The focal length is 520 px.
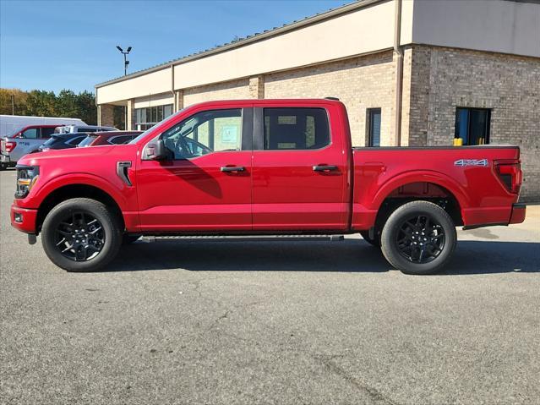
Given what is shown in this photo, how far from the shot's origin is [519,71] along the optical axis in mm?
13253

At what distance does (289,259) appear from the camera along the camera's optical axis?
6.84 metres

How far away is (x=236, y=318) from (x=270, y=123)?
2.58 metres

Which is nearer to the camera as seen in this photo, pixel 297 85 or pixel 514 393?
pixel 514 393

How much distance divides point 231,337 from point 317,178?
250 cm

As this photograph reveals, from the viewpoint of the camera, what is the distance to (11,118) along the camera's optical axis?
3176 centimetres

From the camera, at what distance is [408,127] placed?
12.1 m

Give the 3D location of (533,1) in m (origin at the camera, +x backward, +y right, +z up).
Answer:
(-12.88, 6.59, 5.03)

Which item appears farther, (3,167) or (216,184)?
(3,167)

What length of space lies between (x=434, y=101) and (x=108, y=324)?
33.6 feet

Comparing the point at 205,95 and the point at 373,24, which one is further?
the point at 205,95

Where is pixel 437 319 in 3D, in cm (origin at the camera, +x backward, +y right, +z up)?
(-456, 148, -103)

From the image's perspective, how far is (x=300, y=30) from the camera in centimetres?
1547

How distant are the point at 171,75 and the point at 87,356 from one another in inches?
865

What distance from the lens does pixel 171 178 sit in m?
5.90

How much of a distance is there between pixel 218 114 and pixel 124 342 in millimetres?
3154

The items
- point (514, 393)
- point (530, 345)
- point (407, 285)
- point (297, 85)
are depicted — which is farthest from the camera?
point (297, 85)

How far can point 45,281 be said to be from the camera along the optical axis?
5643 millimetres

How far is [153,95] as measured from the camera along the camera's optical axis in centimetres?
2711

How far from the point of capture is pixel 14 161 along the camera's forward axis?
951 inches

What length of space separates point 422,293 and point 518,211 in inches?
75.6

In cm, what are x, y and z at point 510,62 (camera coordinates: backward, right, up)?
(-1310, 610, 357)

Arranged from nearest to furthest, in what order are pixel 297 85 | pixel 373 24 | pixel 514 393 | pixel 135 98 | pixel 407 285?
pixel 514 393, pixel 407 285, pixel 373 24, pixel 297 85, pixel 135 98
